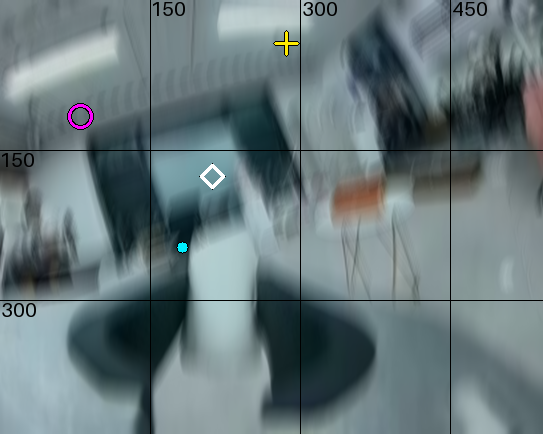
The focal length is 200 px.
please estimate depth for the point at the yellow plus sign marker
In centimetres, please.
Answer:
It's roughly 266 cm from the lens.
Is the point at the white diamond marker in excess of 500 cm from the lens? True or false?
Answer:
False.
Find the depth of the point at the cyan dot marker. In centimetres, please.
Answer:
The camera is 252 cm from the point at the cyan dot marker.
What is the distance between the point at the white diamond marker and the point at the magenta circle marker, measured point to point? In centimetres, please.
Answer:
approx 254 cm
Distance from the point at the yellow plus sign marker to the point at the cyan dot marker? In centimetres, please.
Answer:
Roughly 364 cm.
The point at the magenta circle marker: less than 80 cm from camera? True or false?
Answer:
False.
